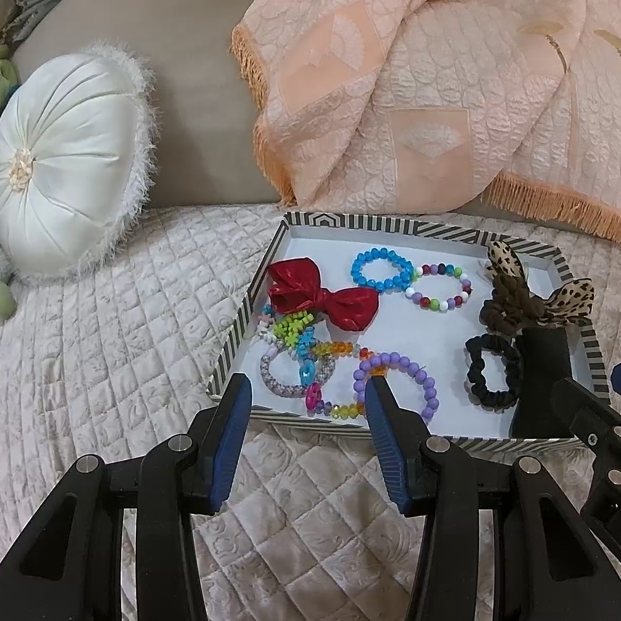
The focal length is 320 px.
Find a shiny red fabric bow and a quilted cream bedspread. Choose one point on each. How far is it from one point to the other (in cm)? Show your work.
Shiny red fabric bow: at (324, 293), depth: about 28.6 cm
Quilted cream bedspread: at (103, 332), depth: about 31.4 cm
Gap across the image: about 25.1 cm
Depth gap = 31.4 - 28.6 = 2.8 cm
Straight-line distance = sqrt(gap across the image^2 + depth gap^2) = sqrt(25.1^2 + 2.8^2) = 25.3 cm
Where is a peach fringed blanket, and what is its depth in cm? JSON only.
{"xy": [441, 98], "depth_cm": 29.0}
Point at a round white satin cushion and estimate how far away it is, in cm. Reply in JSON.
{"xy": [61, 171], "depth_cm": 30.0}
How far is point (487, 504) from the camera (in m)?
0.063
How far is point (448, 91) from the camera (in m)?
0.282
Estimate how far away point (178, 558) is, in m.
0.042
